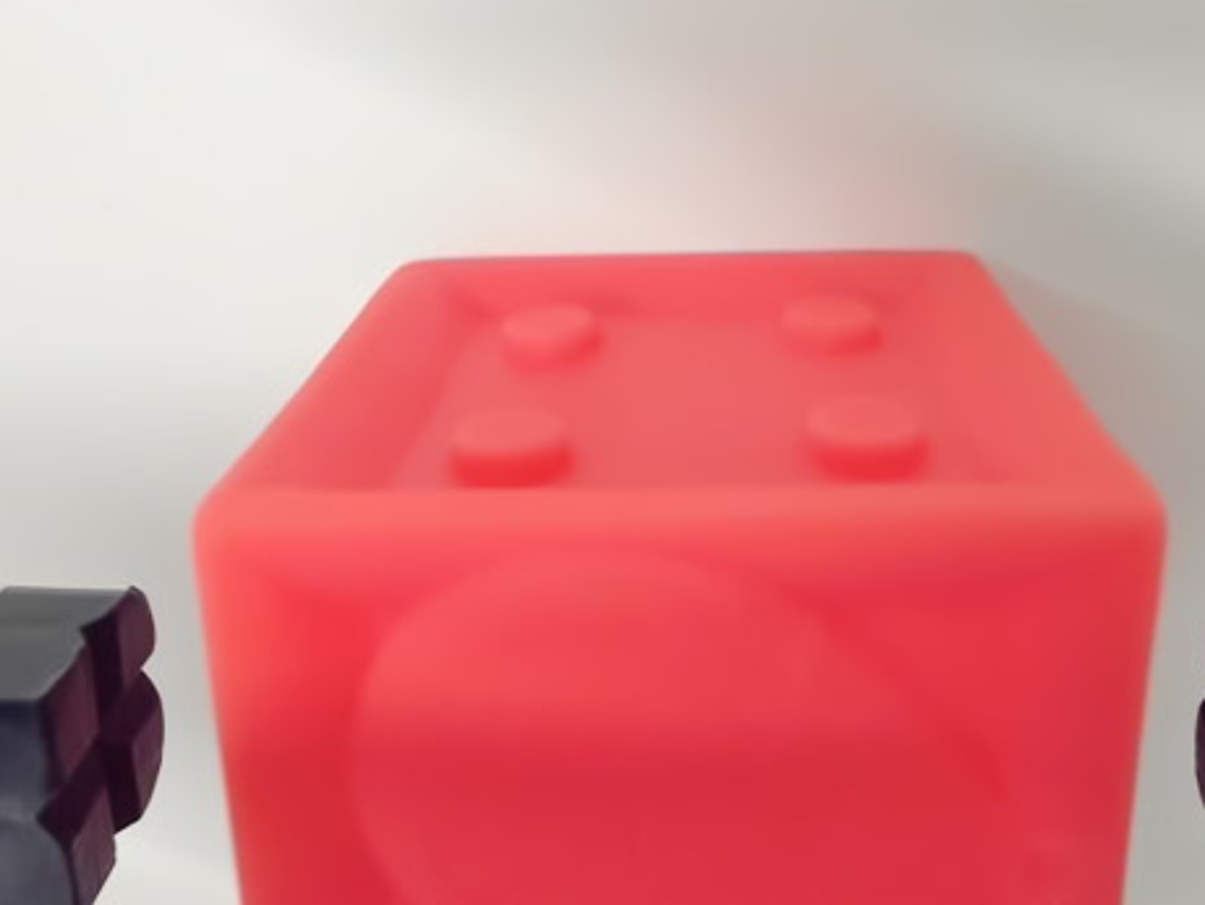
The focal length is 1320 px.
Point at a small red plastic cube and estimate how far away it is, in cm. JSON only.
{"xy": [639, 581], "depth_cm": 7.4}
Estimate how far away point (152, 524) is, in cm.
12.8
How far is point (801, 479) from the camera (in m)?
0.08
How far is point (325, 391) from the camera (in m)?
0.09
